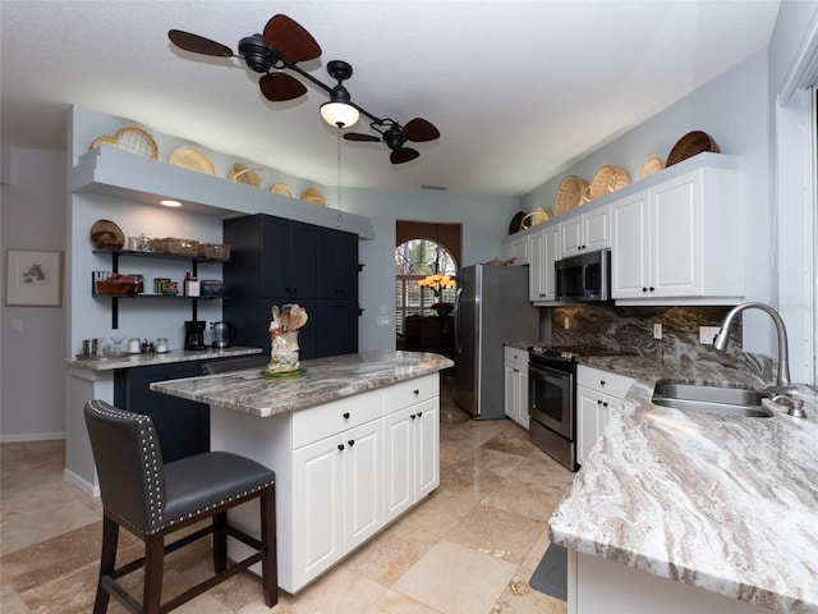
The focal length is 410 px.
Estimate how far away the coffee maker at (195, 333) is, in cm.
368.8
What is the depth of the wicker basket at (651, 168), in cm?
307.8
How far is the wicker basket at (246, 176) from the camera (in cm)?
405.9
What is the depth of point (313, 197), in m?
4.84
